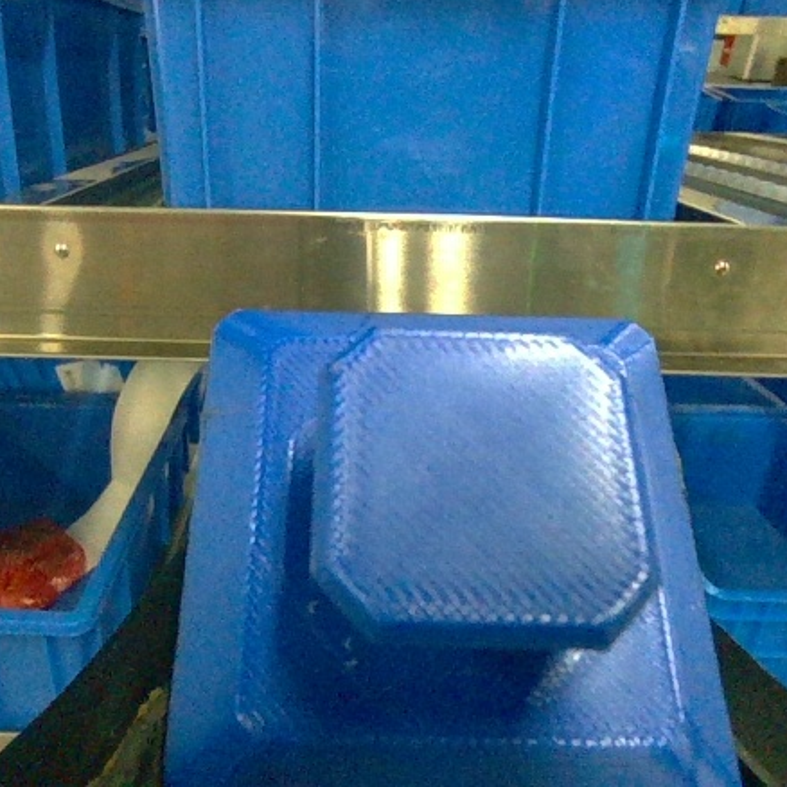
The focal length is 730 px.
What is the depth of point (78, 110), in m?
0.613
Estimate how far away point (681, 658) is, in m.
0.063
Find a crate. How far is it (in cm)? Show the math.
Pixel: (302, 99)
Edges: (153, 71), (699, 81)
Size in pixels = √((699 - 153)² + (81 - 71)²) = 546 px
True size ≈ 30.9 cm
Distance from the camera = focal length × true size / size in pixels = 730 × 30.9 / 546 = 41.3 cm
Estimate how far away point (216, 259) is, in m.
0.418
